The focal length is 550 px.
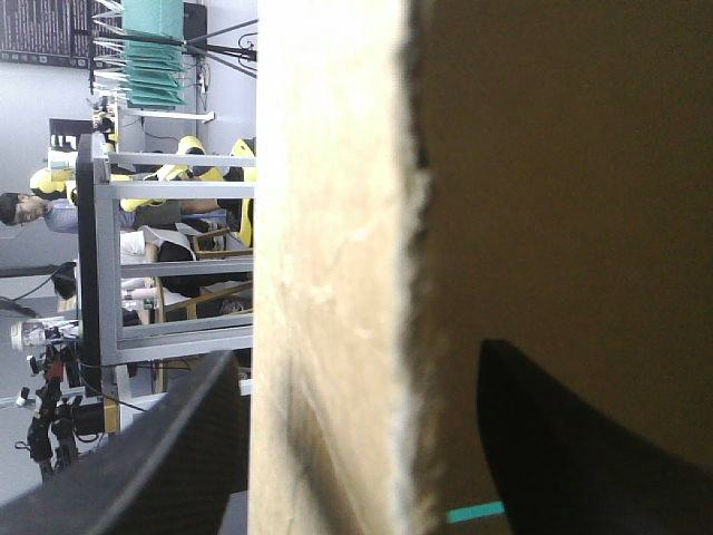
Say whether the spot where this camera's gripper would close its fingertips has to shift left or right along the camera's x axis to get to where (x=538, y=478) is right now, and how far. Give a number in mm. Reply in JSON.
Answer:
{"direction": "right", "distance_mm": 28}

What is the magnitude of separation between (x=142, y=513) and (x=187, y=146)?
3.311 meters

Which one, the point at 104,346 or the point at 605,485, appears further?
the point at 104,346

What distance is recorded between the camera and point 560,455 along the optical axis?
7.9cm

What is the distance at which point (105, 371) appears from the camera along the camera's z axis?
1.905 m

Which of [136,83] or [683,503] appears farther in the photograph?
[136,83]

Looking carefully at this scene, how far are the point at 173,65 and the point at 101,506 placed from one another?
128.39 inches

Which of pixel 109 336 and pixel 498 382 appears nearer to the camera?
pixel 498 382

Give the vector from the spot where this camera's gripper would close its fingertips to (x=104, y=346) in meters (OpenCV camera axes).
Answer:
(-0.805, 0.313, 1.681)

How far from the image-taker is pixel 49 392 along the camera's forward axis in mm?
1853

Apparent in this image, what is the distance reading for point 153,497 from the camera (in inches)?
2.91

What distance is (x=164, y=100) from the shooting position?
10.184 ft

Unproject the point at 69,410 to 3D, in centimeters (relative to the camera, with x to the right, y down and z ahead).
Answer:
(-96.9, 58.7, 191.1)

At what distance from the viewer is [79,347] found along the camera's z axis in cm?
182.7

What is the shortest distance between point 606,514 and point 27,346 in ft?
6.127

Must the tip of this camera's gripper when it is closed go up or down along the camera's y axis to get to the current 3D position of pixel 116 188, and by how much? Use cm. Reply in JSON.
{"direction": "up", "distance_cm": 18.9}

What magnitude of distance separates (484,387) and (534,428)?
25mm

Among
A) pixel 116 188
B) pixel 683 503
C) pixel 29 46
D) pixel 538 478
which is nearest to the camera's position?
pixel 683 503

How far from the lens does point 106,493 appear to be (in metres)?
0.067

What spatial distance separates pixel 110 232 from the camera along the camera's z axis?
67.50 inches

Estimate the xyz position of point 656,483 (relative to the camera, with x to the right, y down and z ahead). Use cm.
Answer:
(3.7, 2.9, 6.7)

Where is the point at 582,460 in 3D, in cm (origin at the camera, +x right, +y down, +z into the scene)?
(3.0, 2.9, 7.3)

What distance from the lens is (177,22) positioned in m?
3.003

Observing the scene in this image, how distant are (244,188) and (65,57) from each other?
3647mm

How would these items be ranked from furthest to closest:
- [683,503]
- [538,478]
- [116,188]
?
[116,188] > [538,478] > [683,503]

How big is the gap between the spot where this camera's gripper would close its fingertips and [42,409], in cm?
203.2

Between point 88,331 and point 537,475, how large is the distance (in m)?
1.897
